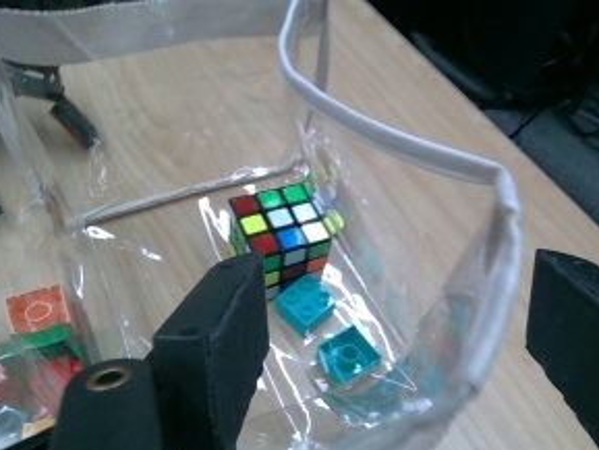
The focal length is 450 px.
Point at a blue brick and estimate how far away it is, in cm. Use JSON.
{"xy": [303, 303], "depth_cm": 31.5}
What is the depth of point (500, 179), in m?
0.147
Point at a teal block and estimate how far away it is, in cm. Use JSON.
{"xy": [349, 357], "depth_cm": 30.2}
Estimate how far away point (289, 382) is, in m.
0.301
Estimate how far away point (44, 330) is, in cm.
24.7
